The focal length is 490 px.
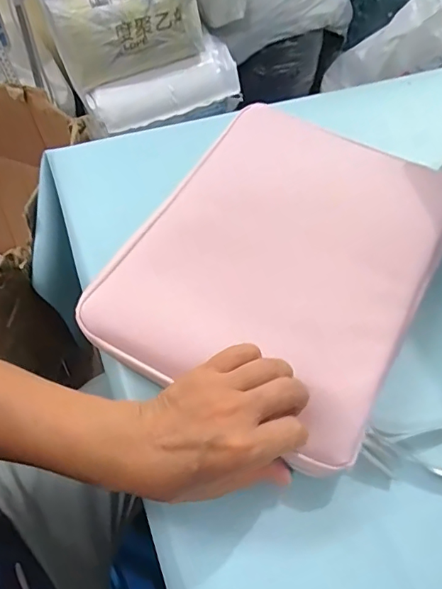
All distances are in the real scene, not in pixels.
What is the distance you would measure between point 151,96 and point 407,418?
3.473ft

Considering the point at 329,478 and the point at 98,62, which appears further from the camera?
the point at 98,62

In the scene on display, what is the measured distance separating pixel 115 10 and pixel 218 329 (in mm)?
930

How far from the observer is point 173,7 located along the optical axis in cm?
104.1

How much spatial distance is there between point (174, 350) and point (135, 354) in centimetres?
2.9

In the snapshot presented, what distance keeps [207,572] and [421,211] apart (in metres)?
0.328

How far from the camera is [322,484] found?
1.087 ft

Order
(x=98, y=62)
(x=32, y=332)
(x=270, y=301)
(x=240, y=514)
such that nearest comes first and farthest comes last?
(x=240, y=514)
(x=270, y=301)
(x=32, y=332)
(x=98, y=62)

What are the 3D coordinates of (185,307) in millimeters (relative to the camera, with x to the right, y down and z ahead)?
(-27, 11, 361)

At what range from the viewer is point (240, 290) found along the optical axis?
0.367 metres

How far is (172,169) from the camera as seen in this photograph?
1.740 feet

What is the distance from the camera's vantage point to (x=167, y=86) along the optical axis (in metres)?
1.197

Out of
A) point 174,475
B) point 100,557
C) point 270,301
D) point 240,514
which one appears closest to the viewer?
point 174,475

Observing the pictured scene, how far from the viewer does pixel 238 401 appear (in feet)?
0.911

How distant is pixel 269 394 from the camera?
28.2 centimetres

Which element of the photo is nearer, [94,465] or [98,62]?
[94,465]

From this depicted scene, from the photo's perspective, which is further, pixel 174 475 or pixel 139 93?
pixel 139 93

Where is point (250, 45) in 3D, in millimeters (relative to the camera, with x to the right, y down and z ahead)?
(70, -645, 1317)

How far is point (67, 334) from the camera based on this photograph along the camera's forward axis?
59.5cm

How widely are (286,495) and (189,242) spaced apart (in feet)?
0.665

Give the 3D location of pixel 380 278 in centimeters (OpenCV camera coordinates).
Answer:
(11.9, -1.0, 38.1)

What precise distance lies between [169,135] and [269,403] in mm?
336

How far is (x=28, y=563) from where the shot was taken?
0.353 metres
